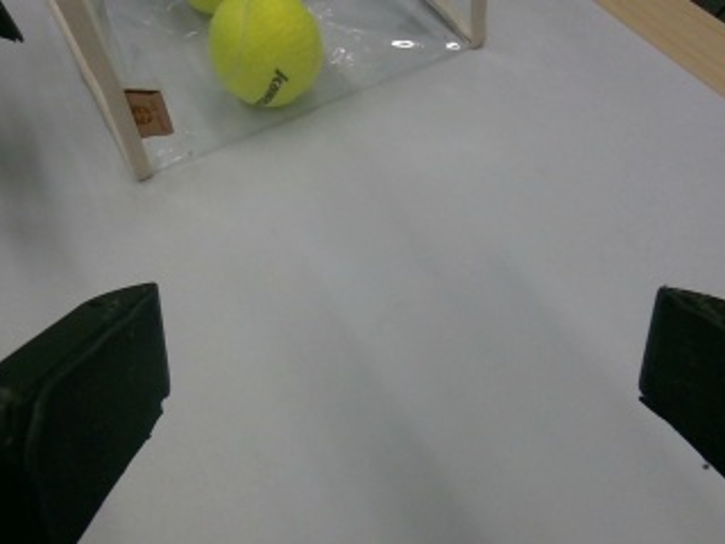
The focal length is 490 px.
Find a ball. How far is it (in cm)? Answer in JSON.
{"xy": [266, 46], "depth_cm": 26.6}
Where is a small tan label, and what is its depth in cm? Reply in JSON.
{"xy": [150, 112], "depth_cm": 25.5}
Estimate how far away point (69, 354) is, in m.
0.064
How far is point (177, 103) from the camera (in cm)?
31.9
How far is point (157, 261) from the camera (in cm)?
26.0
